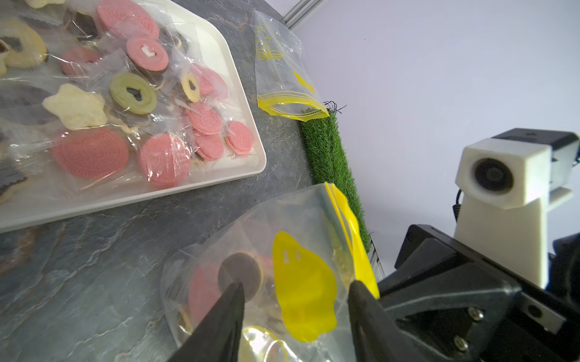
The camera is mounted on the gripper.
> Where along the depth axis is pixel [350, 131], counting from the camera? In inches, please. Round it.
26 in
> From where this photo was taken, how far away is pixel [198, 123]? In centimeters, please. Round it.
23 cm
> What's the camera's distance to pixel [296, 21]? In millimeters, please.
664 mm
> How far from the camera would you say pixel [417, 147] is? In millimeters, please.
580 mm
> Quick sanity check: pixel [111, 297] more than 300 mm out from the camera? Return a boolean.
false
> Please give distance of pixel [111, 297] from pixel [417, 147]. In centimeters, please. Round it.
67 cm
